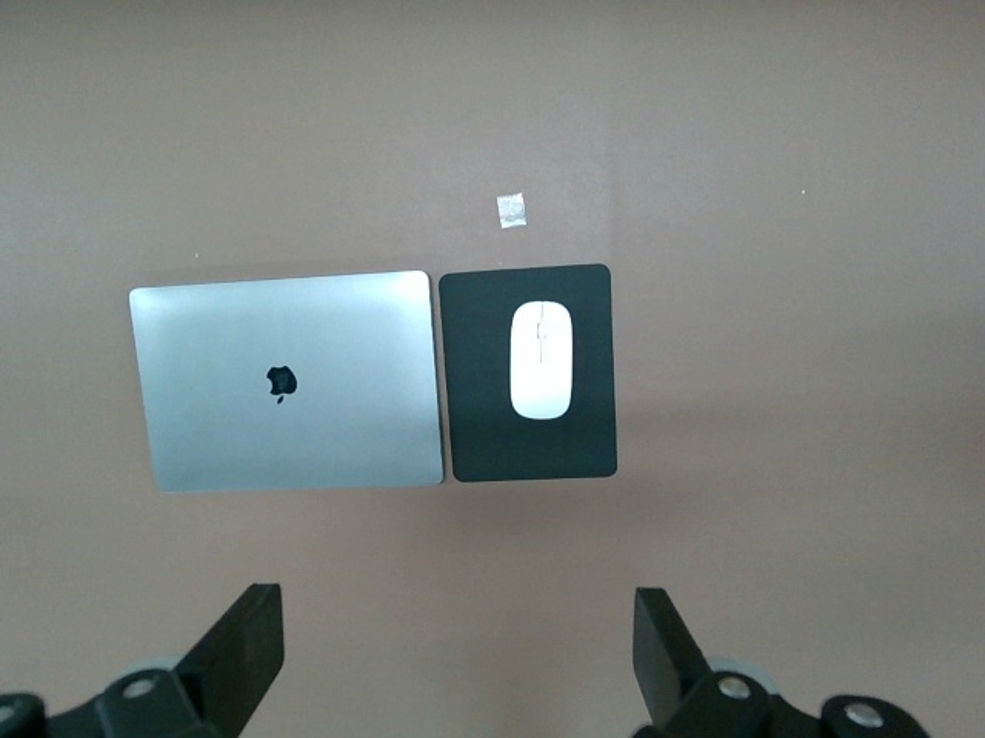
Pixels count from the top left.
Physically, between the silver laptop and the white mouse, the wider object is the silver laptop.
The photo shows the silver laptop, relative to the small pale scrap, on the left.
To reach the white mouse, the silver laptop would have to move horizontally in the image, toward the right.
